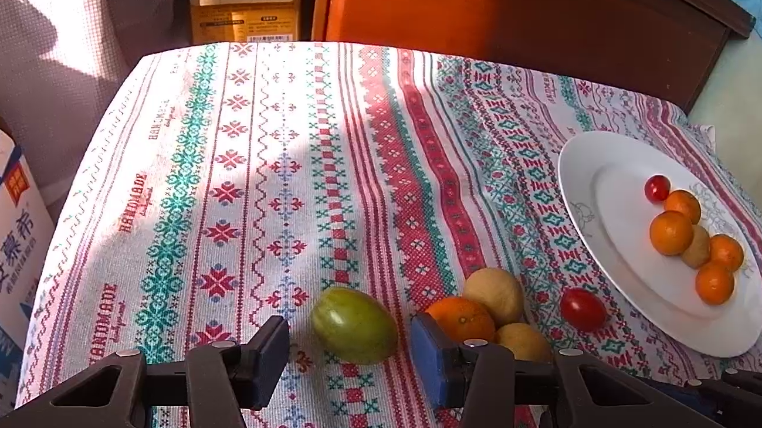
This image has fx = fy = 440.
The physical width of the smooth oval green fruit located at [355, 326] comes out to 0.037 meters.
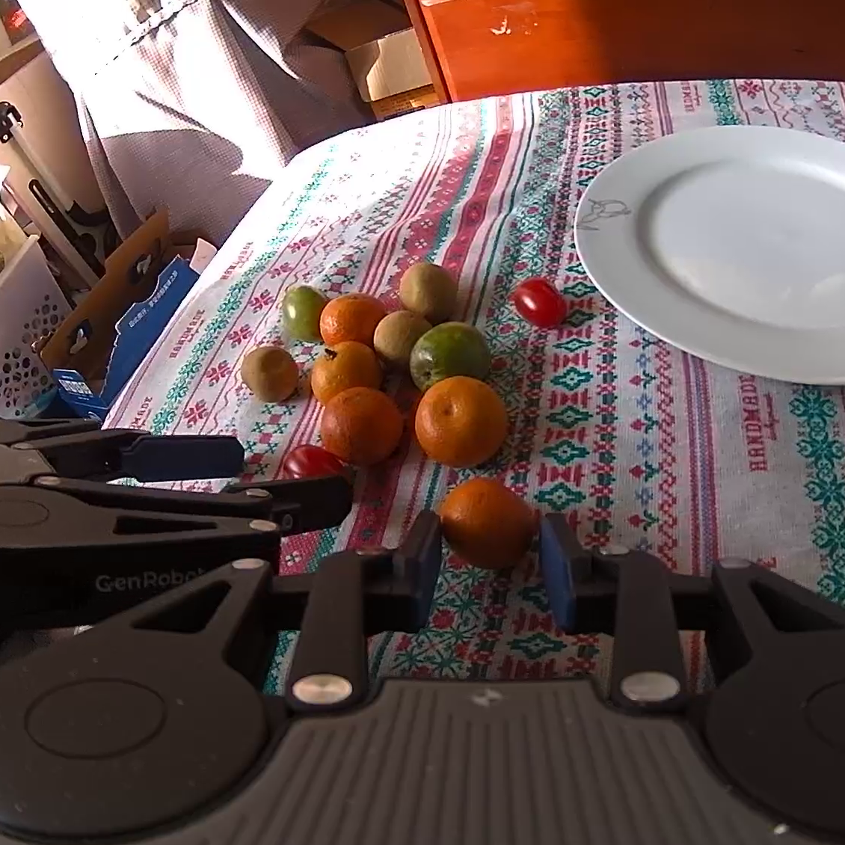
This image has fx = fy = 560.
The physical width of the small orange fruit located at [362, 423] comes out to 0.032 meters.
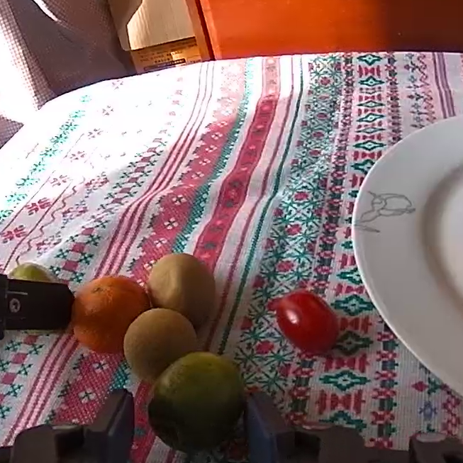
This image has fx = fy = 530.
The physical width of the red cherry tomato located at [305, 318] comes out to 0.019 meters.
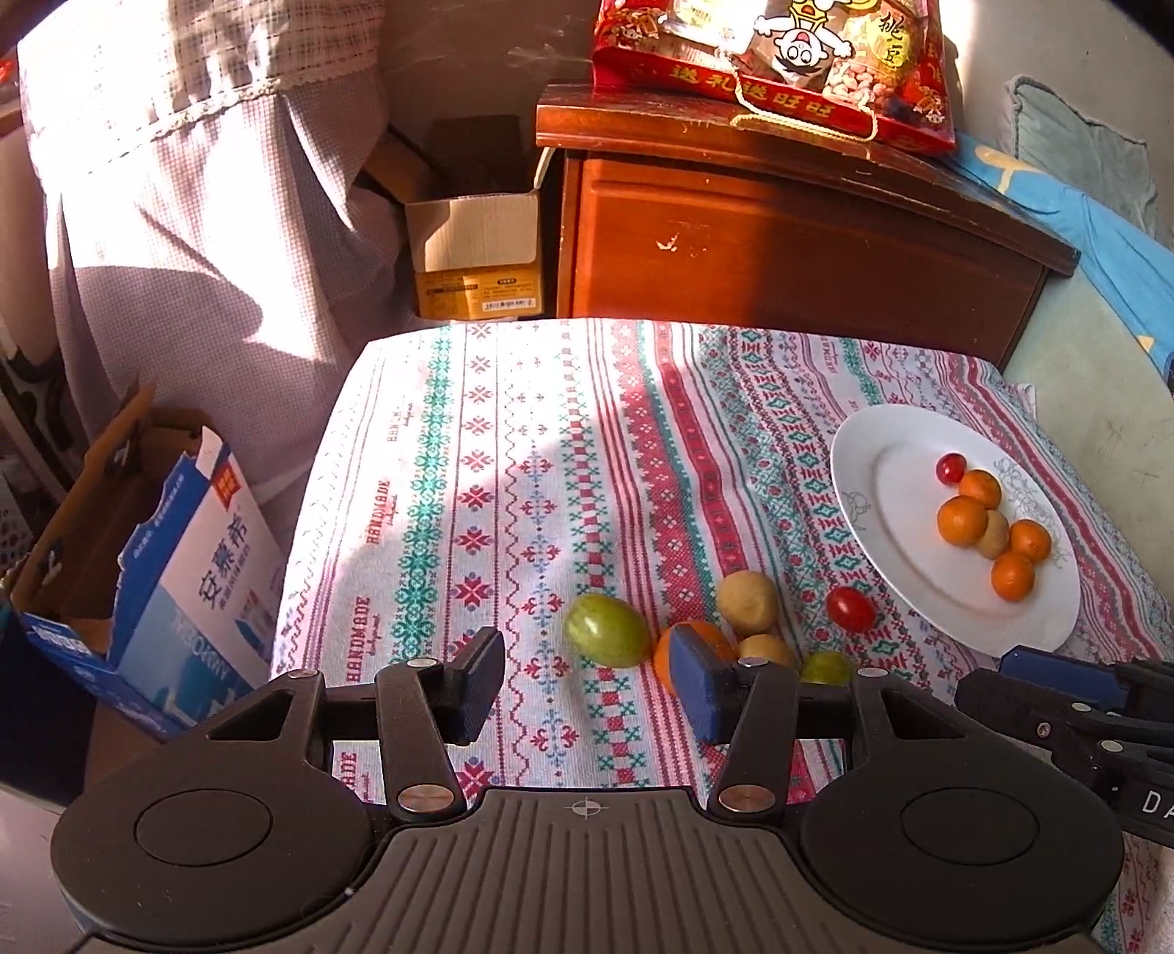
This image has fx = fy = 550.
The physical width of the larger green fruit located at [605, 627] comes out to 0.027 meters.
